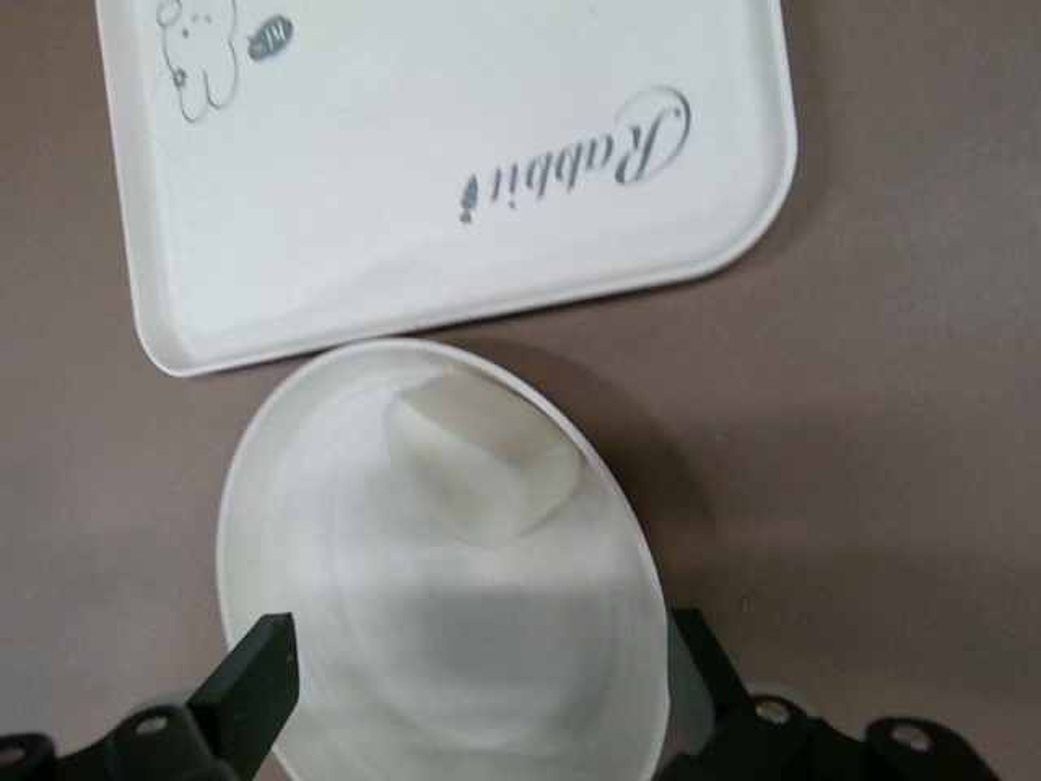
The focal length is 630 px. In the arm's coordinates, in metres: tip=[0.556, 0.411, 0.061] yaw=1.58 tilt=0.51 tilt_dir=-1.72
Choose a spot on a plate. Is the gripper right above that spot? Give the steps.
Plate: at (457, 659)
Spot straight below the gripper: (575, 560)
Error right in the image ≈ -0.050 m
Error up in the image ≈ -0.047 m
Image right, in the arm's axes = (cos(yaw), sin(yaw)) = (cos(1.58), sin(1.58)) = (-0.009, 1.000)
Image up, in the arm's axes = (-sin(yaw), cos(yaw)) = (-1.000, -0.009)
Move = error right × image right + error up × image up = -0.050 × (-0.009, 1.000) + (-0.047) × (-1.000, -0.009) = (0.047, -0.050) m
Target = tip + move = (0.556, 0.411) + (0.047, -0.050) = (0.603, 0.361) m
Length of the move = √(0.047² + (-0.050)²) = 0.069 m
Lined up (within 0.02 m)? 0.069 ≥ 0.02, so no
